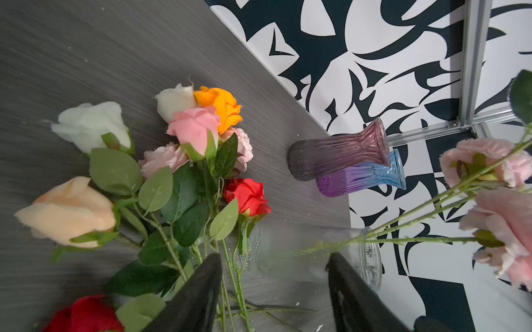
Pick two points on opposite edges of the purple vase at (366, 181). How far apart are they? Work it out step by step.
Actual size ≈ 21.5 cm
Edge pixels: (327, 196), (403, 168)
Size in the image = √((403 − 327)² + (196 − 168)²) = 81 px
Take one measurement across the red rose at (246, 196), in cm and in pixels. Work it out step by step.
Actual size ≈ 5.6 cm
Edge pixels: (243, 179), (250, 216)
Size in the image = √((250 − 243)² + (216 − 179)²) = 38 px
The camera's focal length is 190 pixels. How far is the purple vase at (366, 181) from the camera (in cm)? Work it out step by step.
Distance from the camera = focal length × actual size ÷ size in the image = 190 × 21.5 ÷ 81 = 50.4 cm
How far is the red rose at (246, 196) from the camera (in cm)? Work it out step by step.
Distance from the camera = focal length × actual size ÷ size in the image = 190 × 5.6 ÷ 38 = 28.0 cm
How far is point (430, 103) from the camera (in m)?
0.62
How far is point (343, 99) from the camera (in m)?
0.62
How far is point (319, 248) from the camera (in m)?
0.25
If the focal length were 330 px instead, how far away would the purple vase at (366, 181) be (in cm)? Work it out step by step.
Distance from the camera = focal length × actual size ÷ size in the image = 330 × 21.5 ÷ 81 = 87.6 cm
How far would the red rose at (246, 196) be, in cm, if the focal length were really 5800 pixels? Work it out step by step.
Distance from the camera = focal length × actual size ÷ size in the image = 5800 × 5.6 ÷ 38 = 854.7 cm
